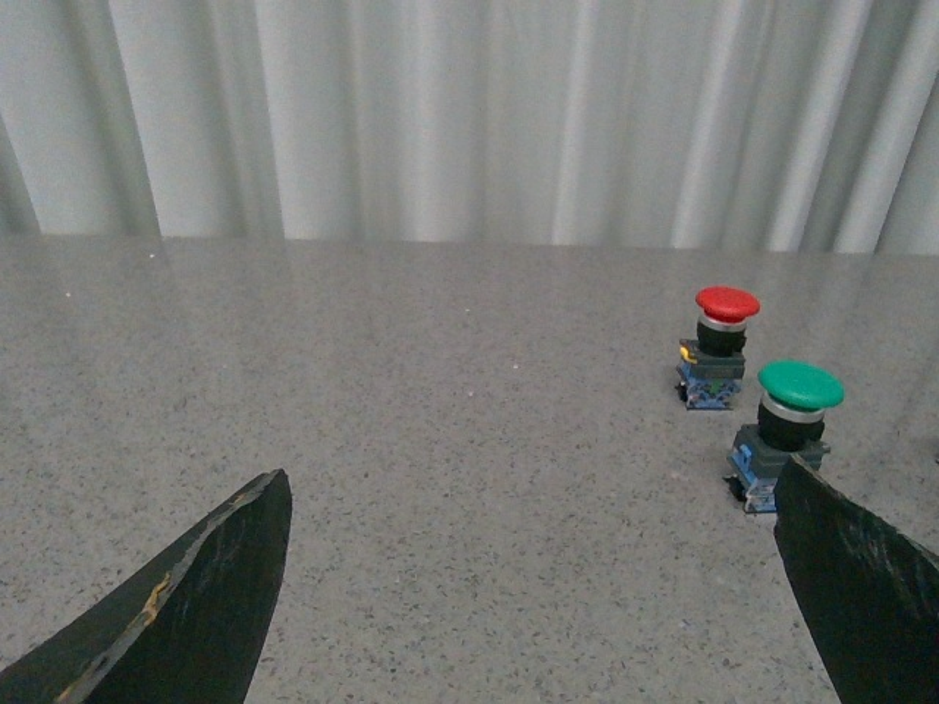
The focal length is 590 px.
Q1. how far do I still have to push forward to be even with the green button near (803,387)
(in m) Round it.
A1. roughly 0.16 m

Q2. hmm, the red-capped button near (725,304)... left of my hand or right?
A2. right

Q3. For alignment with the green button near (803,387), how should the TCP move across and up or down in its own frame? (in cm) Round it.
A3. 15 cm right / 8 cm down

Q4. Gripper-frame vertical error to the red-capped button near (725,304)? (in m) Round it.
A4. 0.08 m down

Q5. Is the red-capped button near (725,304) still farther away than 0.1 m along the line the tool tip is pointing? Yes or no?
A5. yes

